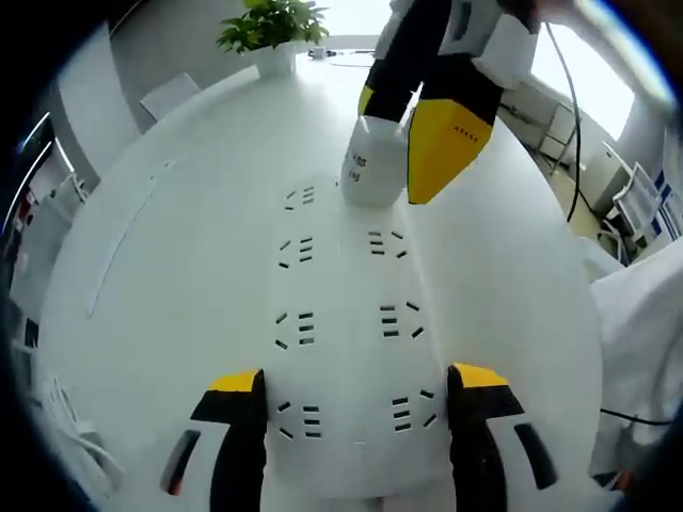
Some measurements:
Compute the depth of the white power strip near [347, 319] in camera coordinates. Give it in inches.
~4.0 inches
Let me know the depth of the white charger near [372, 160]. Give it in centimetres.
~11.0 centimetres
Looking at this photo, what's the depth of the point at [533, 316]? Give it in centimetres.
~12.8 centimetres
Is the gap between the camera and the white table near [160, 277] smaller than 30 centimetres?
Yes
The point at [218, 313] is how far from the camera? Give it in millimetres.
~137 millimetres
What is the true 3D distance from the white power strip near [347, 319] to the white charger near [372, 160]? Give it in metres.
~0.082 metres
